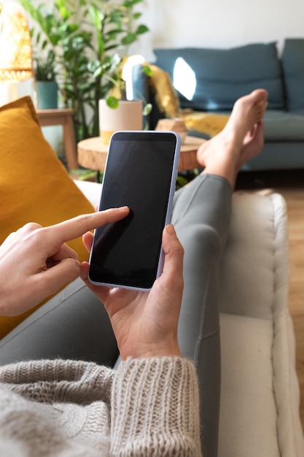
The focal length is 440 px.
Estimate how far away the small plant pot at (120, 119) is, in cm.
164.4
